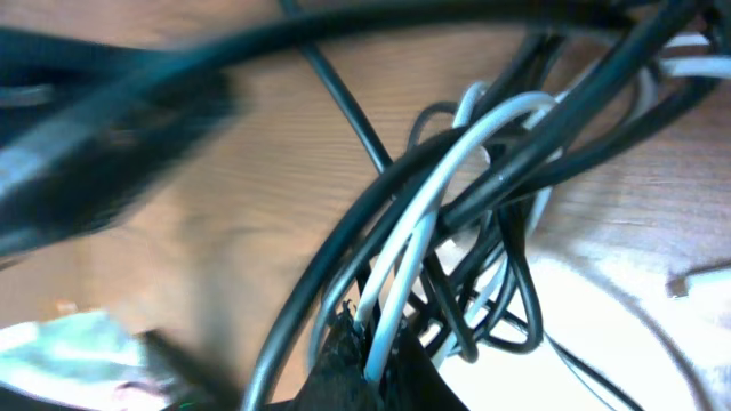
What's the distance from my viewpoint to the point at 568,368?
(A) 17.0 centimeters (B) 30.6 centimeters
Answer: (A) 17.0 centimeters
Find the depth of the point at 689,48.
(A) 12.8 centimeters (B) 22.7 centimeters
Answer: (A) 12.8 centimeters
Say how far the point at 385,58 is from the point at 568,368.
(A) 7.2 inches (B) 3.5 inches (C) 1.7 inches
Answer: (A) 7.2 inches
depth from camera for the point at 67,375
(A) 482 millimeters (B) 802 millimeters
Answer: (B) 802 millimeters
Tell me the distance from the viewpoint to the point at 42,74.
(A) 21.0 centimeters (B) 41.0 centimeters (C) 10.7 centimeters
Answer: (C) 10.7 centimeters
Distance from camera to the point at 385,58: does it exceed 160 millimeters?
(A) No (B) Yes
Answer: (B) Yes
